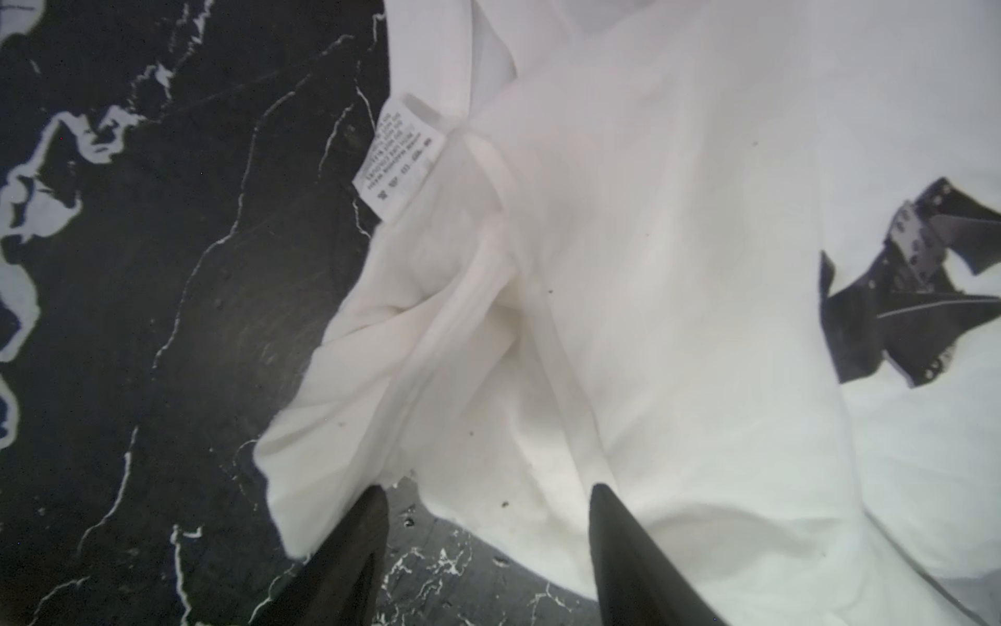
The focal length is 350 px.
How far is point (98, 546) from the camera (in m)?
0.134
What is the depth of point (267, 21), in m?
0.117
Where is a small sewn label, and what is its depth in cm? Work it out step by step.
Location: (397, 157)
Edges: (368, 204), (418, 117)
Span in pixels = sqrt((418 - 368)^2 + (204 - 117)^2) = 100 px
Actual span ≈ 3.1 cm
Depth = focal length * actual span / span in pixels = 350 * 3.1 / 100 = 10.8 cm
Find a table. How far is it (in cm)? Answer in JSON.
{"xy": [162, 324], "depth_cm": 12.6}
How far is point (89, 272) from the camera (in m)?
0.122
